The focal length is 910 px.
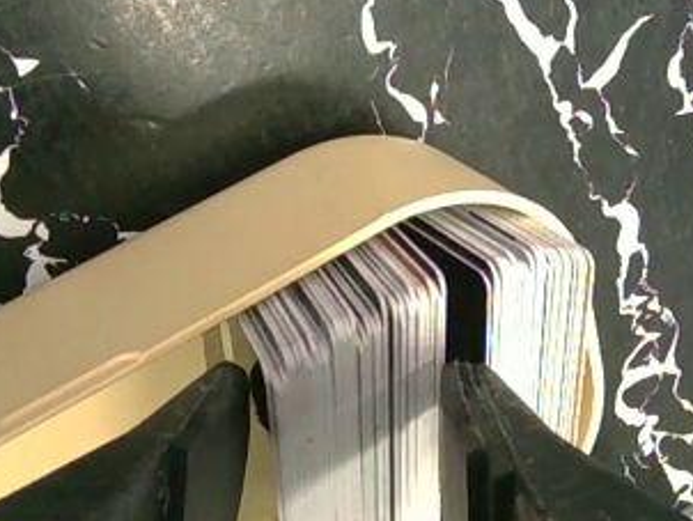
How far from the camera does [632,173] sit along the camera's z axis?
0.23 meters

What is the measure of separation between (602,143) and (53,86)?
13.3 centimetres

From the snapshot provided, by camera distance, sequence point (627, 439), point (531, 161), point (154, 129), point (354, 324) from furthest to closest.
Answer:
point (627, 439), point (531, 161), point (154, 129), point (354, 324)

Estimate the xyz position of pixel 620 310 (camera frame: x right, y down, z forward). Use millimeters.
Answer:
(80, 15, 258)

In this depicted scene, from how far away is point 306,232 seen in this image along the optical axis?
0.508 ft

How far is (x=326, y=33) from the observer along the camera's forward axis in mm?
180

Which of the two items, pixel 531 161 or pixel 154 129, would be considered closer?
pixel 154 129

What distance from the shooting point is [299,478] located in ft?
0.49

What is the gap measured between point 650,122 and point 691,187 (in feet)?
0.10

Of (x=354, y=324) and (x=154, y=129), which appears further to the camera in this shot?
(x=154, y=129)

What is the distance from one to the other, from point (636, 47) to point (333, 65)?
8.2 centimetres

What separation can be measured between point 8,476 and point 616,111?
0.16m

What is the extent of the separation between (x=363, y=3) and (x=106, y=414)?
0.10 metres

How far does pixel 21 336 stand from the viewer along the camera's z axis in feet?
0.50

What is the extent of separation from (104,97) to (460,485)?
0.09 m

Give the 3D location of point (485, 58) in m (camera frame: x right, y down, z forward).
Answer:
(0.031, -0.045, 0.199)

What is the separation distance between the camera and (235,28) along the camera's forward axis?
17.2 centimetres

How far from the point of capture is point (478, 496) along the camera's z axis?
107mm

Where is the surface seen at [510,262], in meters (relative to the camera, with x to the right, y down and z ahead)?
(0.027, 0.000, 0.148)

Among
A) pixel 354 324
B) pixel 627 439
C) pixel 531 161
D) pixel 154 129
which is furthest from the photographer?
pixel 627 439

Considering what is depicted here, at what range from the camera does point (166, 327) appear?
0.14 m

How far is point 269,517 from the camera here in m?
0.16

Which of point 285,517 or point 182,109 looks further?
point 182,109
